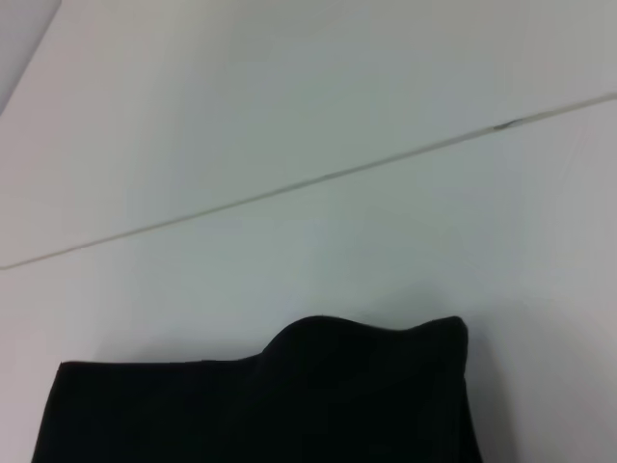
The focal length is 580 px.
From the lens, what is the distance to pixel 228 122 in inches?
18.61

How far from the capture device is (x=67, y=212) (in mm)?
551

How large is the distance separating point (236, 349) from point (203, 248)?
95 millimetres

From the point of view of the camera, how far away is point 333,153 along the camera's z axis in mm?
377

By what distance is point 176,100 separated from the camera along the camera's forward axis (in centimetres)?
54.4

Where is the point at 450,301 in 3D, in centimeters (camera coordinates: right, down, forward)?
(6.3, 3.2, 27.2)

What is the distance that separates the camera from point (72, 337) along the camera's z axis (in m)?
0.437

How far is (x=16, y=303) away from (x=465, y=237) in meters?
0.408

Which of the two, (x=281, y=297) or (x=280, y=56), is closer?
(x=281, y=297)

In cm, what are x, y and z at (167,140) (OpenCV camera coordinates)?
(-12.9, -8.2, 51.6)

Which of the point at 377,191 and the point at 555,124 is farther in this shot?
the point at 377,191

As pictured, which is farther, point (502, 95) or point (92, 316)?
point (92, 316)

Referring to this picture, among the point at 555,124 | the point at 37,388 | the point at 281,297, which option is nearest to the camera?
the point at 555,124

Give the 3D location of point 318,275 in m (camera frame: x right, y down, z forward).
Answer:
(0.002, 0.024, 0.328)

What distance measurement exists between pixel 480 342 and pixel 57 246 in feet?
1.345

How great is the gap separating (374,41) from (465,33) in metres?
0.073

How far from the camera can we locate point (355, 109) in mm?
388

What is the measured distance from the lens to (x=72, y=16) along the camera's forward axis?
2.890ft

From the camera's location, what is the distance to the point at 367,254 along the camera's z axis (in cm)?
31.6

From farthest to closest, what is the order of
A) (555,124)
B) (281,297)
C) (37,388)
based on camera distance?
1. (37,388)
2. (281,297)
3. (555,124)

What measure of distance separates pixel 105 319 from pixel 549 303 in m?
0.309

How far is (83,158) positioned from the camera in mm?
595

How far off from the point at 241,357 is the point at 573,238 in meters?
0.183
